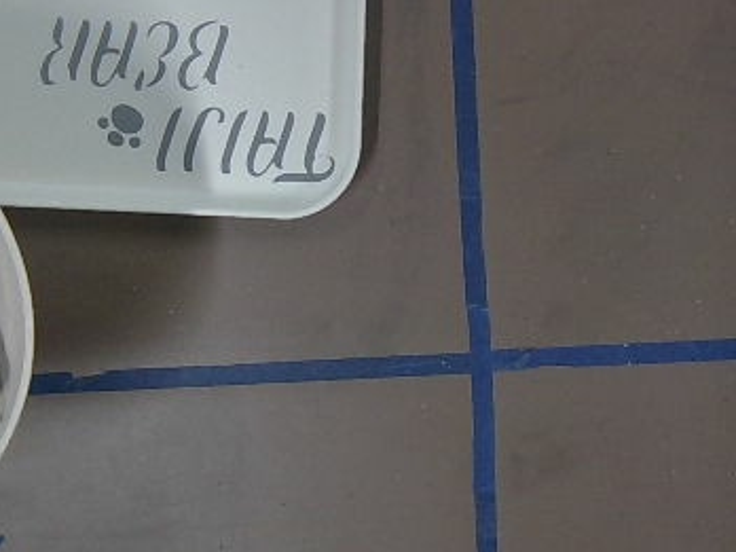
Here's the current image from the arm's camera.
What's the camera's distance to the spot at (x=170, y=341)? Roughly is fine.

463 mm

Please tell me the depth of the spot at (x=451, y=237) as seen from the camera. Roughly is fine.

450 mm

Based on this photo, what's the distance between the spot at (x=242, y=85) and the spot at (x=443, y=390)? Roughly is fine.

168 mm

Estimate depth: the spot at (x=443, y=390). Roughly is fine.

461 mm

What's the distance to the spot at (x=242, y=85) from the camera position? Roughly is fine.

443 mm

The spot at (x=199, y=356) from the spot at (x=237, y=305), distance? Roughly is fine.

30 mm

